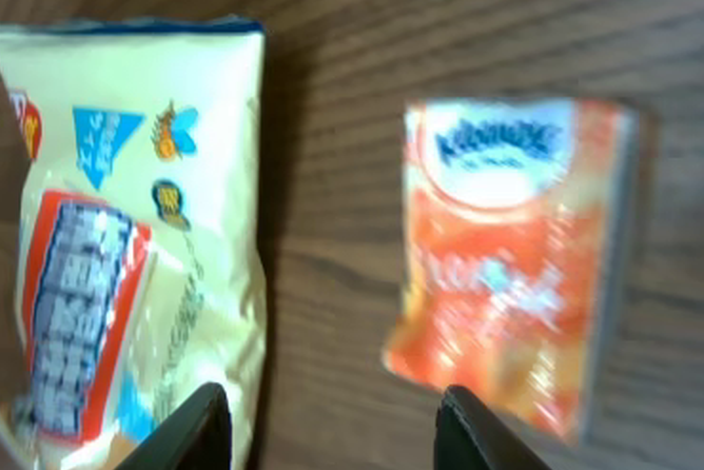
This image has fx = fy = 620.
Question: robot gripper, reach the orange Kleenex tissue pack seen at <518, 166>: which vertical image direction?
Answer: Up

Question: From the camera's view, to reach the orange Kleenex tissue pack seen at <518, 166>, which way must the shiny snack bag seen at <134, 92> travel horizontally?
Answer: Right

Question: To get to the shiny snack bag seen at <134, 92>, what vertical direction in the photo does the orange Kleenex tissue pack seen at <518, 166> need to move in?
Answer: Up

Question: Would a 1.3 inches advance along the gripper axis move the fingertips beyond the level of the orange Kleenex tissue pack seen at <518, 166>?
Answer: Nope

